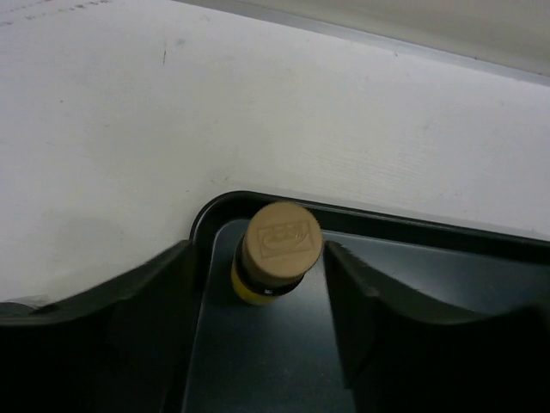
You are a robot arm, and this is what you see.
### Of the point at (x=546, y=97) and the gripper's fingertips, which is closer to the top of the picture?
The point at (x=546, y=97).

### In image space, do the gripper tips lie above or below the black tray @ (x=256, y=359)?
Above.

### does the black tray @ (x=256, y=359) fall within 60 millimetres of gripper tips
No.

